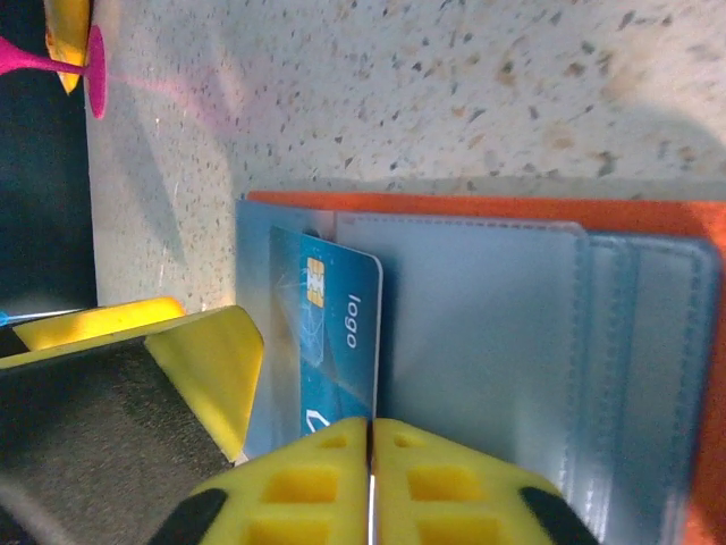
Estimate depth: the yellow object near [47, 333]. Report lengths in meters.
Around 0.178 m.
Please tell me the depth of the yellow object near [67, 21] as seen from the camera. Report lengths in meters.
Close to 0.382 m.
